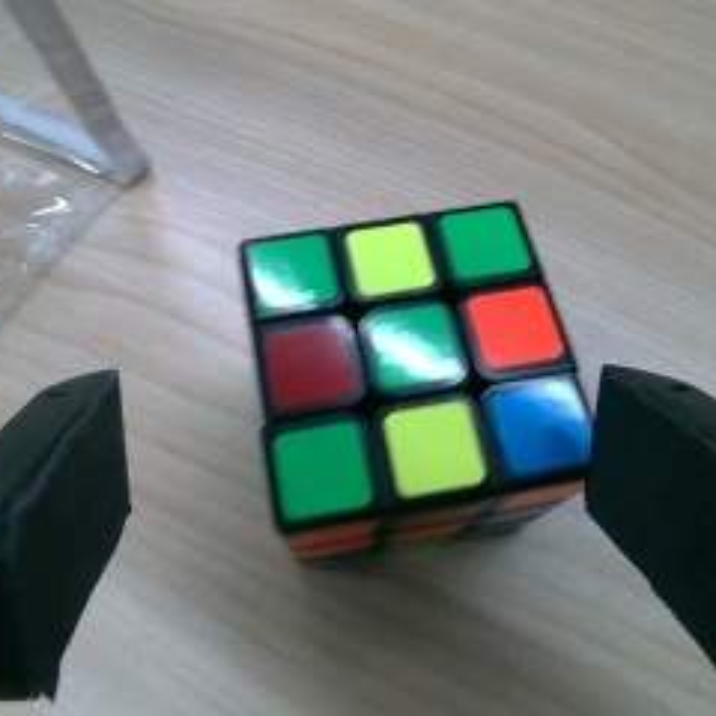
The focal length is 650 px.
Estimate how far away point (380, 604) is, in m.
0.15
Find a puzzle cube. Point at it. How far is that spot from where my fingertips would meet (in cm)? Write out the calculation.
Where the fingertips would meet: at (351, 395), depth ≈ 11.2 cm
Puzzle cube: at (425, 434), depth ≈ 11.2 cm
Forward = object depth - fingertip depth = 11.2 - 11.2 = 0.0 cm
Right of the fingertips ≈ 1.3 cm
Down from the fingertips ≈ 0.7 cm
Distance = √(forward² + right² + down²) = √(0.0² + 1.3² + 0.7²) = 1.5 cm
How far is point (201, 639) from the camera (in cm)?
14.9
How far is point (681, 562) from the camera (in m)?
0.08
